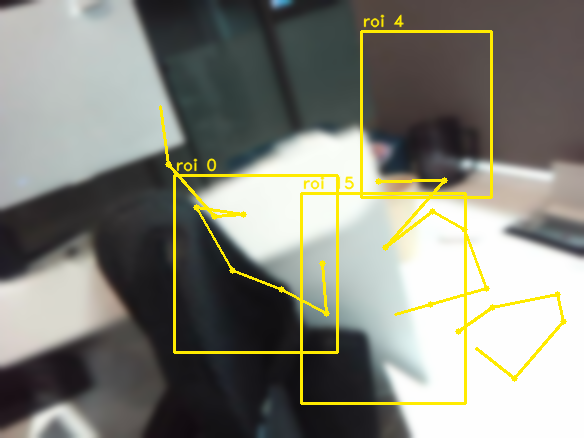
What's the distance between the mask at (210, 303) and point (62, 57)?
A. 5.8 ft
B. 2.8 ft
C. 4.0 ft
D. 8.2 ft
D. 8.2 ft
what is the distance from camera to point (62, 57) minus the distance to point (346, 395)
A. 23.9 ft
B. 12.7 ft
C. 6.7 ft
C. 6.7 ft
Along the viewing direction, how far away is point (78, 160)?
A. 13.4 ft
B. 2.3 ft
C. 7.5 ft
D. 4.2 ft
C. 7.5 ft
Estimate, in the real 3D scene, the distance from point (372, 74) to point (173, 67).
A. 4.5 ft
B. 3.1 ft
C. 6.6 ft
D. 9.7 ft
C. 6.6 ft
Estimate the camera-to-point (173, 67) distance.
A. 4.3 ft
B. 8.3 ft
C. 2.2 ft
B. 8.3 ft
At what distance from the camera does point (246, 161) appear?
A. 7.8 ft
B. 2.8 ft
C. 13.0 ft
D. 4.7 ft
B. 2.8 ft
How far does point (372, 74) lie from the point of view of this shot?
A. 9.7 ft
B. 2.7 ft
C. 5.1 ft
B. 2.7 ft
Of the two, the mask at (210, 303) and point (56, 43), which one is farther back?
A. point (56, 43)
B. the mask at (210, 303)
A. point (56, 43)
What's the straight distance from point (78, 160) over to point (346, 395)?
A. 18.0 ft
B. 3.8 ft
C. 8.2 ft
C. 8.2 ft
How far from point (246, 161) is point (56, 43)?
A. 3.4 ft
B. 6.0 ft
B. 6.0 ft
